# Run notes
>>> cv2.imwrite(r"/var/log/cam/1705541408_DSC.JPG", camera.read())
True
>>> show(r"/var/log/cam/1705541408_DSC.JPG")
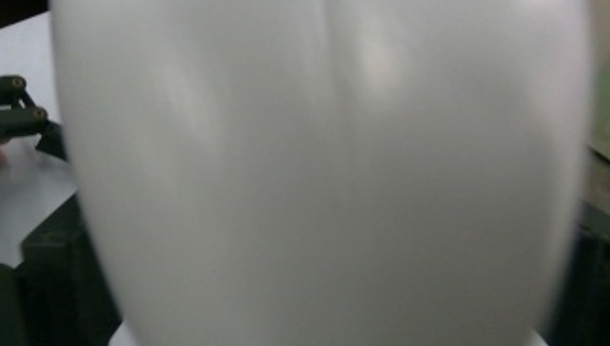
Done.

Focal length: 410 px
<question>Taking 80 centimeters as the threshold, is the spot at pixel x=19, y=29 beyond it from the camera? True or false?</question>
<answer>False.</answer>
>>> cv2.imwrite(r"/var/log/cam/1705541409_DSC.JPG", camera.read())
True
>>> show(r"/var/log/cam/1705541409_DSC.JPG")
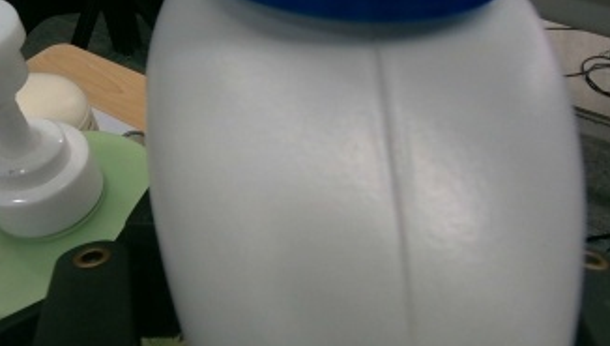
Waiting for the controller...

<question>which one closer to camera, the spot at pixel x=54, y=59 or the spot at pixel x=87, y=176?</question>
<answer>spot at pixel x=87, y=176</answer>
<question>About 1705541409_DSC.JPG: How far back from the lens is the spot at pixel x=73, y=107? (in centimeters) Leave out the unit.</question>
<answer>18.9</answer>
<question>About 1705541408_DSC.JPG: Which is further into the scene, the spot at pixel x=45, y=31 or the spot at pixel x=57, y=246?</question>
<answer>spot at pixel x=45, y=31</answer>
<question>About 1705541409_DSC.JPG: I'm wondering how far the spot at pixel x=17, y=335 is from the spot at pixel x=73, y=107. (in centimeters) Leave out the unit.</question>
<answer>14.6</answer>
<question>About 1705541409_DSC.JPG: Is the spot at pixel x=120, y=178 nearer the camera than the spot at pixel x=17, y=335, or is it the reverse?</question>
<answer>spot at pixel x=17, y=335</answer>
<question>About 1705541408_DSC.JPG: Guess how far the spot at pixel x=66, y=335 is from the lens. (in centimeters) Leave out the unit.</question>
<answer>6.6</answer>
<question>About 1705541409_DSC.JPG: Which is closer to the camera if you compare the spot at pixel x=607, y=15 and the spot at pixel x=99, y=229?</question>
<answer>spot at pixel x=99, y=229</answer>
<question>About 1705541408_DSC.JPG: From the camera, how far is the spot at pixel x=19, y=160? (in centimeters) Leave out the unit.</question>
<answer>26.0</answer>
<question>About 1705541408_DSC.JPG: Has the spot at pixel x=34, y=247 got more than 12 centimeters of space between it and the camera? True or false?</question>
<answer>False.</answer>
